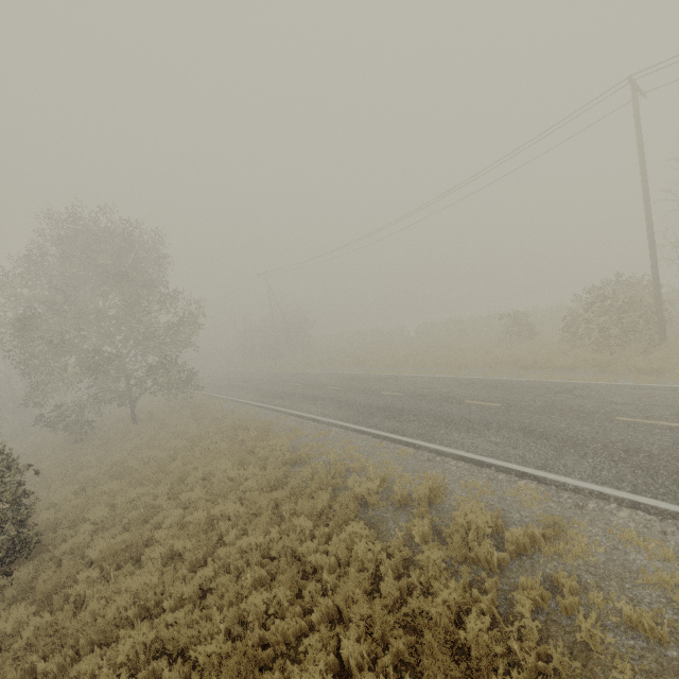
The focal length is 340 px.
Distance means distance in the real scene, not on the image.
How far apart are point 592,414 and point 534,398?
233cm

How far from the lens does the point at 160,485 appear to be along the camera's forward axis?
1254cm

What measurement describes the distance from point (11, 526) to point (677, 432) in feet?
56.2

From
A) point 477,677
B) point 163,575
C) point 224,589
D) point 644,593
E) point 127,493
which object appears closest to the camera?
point 477,677

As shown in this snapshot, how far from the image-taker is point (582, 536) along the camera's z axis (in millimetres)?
6309

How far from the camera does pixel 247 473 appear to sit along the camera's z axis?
11.4m

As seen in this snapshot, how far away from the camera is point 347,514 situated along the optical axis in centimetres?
811

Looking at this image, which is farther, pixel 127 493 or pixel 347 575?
pixel 127 493

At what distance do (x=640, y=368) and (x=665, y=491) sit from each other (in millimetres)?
8934

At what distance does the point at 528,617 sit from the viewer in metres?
4.76

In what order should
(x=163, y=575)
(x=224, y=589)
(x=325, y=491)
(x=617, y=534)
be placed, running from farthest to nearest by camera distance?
(x=325, y=491) > (x=163, y=575) > (x=224, y=589) > (x=617, y=534)

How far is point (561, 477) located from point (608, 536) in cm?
176

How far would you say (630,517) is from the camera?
6.52m

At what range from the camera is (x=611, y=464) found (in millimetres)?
7938

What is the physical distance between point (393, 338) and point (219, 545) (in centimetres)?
3275

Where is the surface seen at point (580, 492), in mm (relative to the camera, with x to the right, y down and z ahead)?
(5285, 3357, 7434)

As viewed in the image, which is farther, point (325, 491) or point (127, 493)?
point (127, 493)

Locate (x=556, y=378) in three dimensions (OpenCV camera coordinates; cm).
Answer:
(962, 172, 1505)

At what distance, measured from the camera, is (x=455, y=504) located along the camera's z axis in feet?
26.4

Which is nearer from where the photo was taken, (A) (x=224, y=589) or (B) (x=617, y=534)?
(B) (x=617, y=534)

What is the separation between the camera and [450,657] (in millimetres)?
4785

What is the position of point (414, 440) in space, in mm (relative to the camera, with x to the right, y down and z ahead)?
(2559, 3467, 11617)
